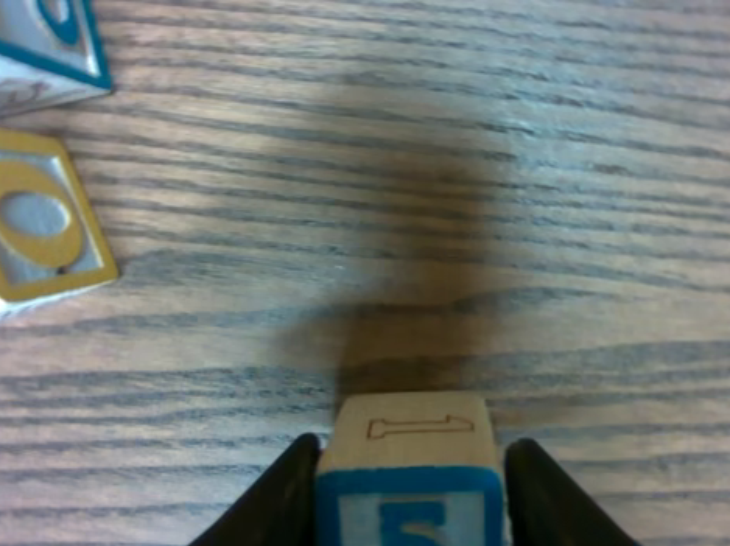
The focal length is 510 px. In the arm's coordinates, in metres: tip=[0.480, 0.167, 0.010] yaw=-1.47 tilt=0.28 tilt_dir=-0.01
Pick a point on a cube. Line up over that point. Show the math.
Cube: pixel (24, 254)
Spot straight below the gripper: (428, 463)
Offset right in the image ≈ -0.066 m
Offset up in the image ≈ 0.040 m
Image right, in the arm's axes = (cos(yaw), sin(yaw)) = (cos(-1.47), sin(-1.47)) = (0.101, -0.995)
Image up, in the arm's axes = (-sin(yaw), cos(yaw)) = (0.995, 0.101)
Move = offset right × image right + offset up × image up = -0.066 × (0.101, -0.995) + 0.040 × (0.995, 0.101) = (0.033, 0.070) m
Target = tip + move = (0.480, 0.167) + (0.033, 0.070) = (0.513, 0.237) m
Length of the move = √(0.033² + 0.070²) = 0.077 m
Lined up already (within 0.02 m)? 0.077 ≥ 0.02, so no
